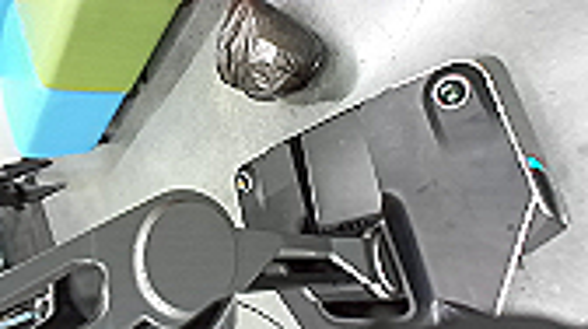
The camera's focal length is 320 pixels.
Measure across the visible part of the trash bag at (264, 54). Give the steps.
Actual size ≈ 29.2 cm
Edges: (222, 26), (307, 82)
Size in pixels = √((307 − 222)² + (82 − 26)²) = 102 px
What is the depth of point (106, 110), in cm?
154.0
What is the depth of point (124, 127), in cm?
177.2
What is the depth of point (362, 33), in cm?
88.2
